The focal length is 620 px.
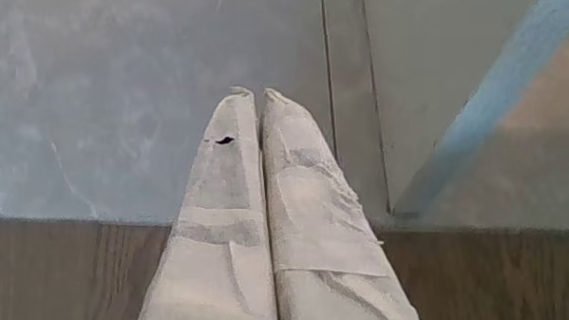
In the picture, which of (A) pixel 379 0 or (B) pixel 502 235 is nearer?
(B) pixel 502 235

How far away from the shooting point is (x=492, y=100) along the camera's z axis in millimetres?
558

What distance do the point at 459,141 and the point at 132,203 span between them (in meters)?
0.386

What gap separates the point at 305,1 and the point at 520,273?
47.5 cm

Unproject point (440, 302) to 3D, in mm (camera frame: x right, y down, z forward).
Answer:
(176, 166, 751)

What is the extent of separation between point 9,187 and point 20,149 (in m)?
0.055

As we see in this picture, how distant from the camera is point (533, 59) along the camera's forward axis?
507mm

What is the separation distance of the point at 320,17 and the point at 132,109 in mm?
315

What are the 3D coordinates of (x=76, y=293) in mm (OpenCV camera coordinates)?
(-243, 157, 693)

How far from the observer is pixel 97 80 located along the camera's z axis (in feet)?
2.723

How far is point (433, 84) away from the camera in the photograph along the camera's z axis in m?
0.641

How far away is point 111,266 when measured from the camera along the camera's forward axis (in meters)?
0.714

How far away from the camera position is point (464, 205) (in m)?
0.809

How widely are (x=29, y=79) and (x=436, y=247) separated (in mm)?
578

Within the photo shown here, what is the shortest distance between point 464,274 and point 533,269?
8.4 centimetres

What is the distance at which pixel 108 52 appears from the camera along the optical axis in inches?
33.56

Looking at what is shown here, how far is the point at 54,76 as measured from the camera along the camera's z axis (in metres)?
0.823

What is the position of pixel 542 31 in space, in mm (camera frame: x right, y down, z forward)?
(185, -94, 477)

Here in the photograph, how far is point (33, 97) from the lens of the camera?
31.65 inches
